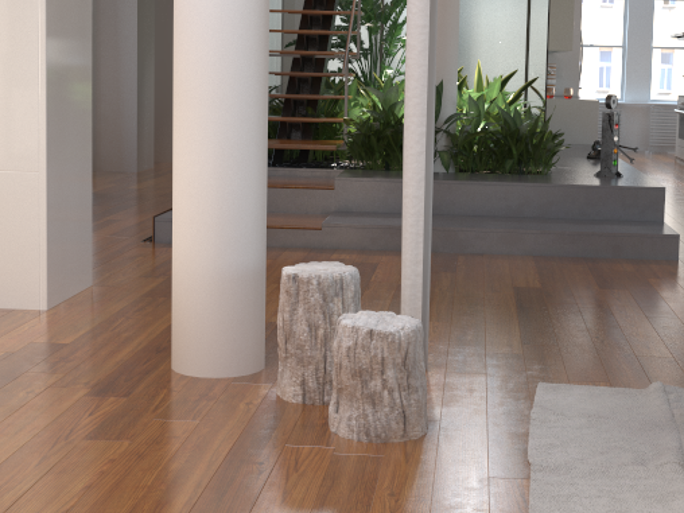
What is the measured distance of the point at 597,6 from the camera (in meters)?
16.5

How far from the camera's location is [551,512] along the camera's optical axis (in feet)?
9.58

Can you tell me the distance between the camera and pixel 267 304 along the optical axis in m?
5.41

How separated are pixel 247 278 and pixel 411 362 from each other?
0.88 m

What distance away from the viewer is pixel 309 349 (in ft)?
12.6

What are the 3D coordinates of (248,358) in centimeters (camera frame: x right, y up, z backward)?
(-32, -35, -419)

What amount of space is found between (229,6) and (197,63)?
0.22m

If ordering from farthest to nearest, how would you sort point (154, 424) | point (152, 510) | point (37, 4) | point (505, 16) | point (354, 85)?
point (505, 16) > point (354, 85) > point (37, 4) > point (154, 424) > point (152, 510)

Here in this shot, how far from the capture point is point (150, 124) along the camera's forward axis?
1210 cm

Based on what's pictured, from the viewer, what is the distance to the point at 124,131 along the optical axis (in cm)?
1166

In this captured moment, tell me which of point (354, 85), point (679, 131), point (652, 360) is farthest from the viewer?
point (679, 131)

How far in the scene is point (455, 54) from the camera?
8111 millimetres

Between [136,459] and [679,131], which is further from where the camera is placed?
[679,131]

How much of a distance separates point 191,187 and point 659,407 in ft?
5.59

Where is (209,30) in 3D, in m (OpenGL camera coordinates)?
(-0.44, 0.75, -3.97)

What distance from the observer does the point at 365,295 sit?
566cm

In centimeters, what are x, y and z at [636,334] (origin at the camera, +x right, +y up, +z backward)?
(122, -32, -490)

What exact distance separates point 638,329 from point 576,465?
1.88 metres

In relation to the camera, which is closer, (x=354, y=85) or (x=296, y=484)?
(x=296, y=484)

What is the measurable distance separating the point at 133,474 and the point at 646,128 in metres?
14.4

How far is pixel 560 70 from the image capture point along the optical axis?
13980 mm

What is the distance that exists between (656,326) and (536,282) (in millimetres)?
1091

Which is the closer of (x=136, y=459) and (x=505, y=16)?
(x=136, y=459)
